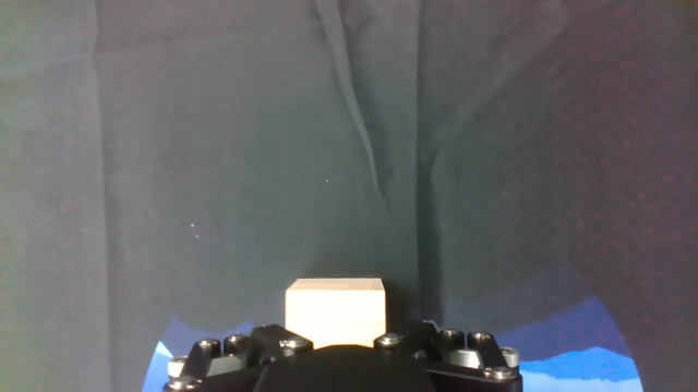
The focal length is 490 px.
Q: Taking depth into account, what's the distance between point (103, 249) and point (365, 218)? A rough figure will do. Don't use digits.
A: twenty centimetres
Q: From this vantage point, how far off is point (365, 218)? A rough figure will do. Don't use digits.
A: thirty-six centimetres
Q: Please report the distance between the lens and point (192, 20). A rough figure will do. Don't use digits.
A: thirty-eight centimetres
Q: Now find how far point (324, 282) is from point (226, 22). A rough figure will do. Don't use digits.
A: twenty-one centimetres
